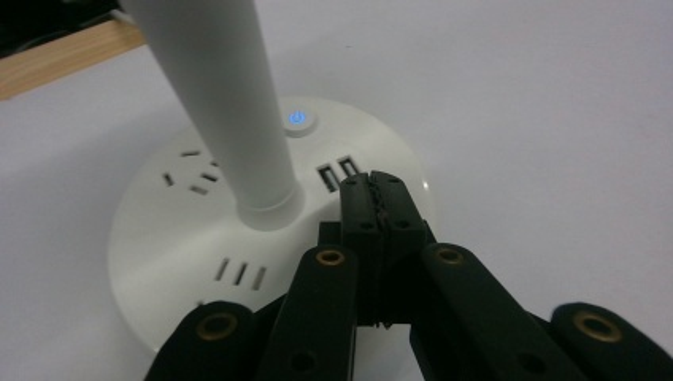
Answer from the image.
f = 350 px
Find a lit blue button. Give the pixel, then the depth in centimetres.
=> (296,119), 14.4 centimeters
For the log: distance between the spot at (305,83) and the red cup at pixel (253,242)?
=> I can't tell, because I don't see any red cup.
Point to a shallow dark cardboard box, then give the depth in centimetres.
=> No shallow dark cardboard box in view, so I can't say.
